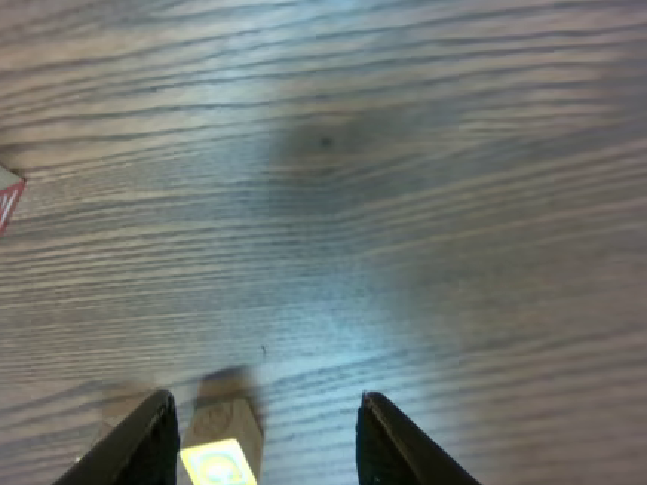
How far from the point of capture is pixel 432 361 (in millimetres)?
238

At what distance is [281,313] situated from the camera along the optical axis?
22.9 centimetres

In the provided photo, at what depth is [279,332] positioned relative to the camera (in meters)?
0.232

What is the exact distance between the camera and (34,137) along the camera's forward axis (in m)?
0.198

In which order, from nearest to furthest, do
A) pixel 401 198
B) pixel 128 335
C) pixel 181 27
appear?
pixel 181 27 → pixel 401 198 → pixel 128 335

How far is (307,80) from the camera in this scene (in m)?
0.194

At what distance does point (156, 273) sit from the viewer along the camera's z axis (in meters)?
0.221

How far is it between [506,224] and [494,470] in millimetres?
133

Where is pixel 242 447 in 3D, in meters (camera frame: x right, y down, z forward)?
(-0.038, 0.095, 0.220)

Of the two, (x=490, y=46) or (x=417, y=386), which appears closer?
(x=490, y=46)

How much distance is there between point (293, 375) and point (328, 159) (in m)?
0.109

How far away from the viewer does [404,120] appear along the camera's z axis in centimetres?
20.1

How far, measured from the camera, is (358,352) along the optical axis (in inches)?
9.28

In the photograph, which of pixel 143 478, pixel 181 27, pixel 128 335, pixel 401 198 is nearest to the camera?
pixel 143 478

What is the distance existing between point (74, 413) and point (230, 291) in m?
0.117

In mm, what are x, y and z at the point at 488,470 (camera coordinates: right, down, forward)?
(84, 118, 260)

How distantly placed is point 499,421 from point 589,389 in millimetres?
44

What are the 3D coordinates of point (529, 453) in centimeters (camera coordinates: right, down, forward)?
(10.3, 10.6, 25.6)

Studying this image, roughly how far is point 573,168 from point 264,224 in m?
0.129

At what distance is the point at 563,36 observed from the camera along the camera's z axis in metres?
0.192

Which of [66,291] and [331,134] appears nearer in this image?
[331,134]

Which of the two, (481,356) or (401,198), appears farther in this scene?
(481,356)

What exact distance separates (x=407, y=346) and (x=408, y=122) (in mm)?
104
